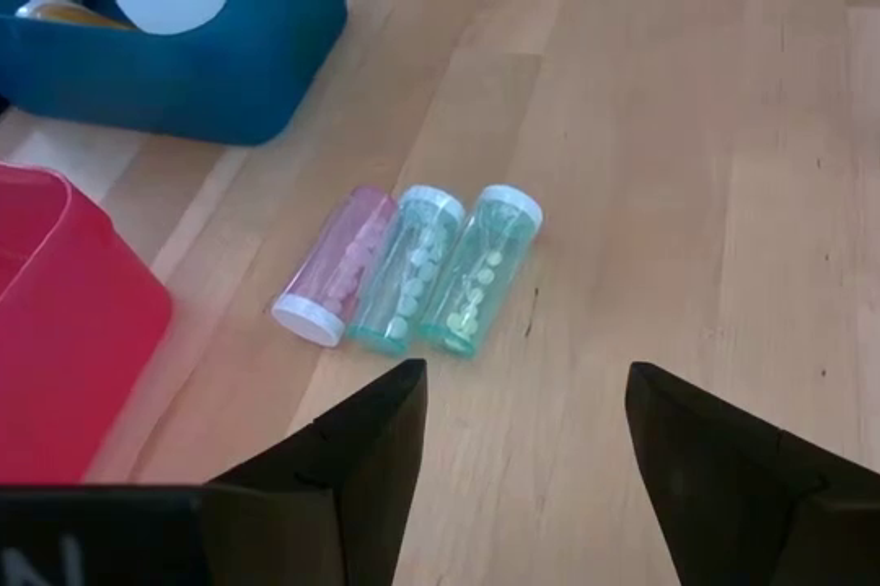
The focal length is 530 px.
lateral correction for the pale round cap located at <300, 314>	left
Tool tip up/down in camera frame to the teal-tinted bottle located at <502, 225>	up
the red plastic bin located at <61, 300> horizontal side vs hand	left
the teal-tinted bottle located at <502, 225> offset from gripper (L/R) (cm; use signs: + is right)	-0.2
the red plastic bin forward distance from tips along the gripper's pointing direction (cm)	5.8
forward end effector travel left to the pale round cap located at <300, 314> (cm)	7.8
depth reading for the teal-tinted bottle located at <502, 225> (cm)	20.0
